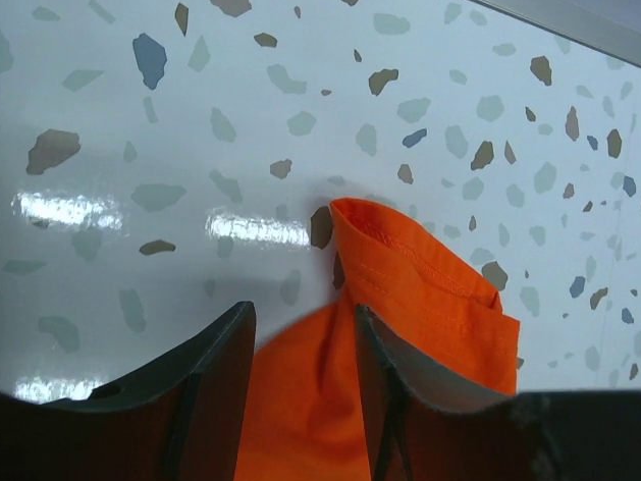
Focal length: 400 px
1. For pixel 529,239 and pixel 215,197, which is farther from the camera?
pixel 529,239
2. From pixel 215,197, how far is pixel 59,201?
6.0 centimeters
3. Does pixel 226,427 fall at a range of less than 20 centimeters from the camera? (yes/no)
yes
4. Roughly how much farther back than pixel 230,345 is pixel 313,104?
8.5 centimeters
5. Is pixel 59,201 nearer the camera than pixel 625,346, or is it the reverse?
pixel 59,201
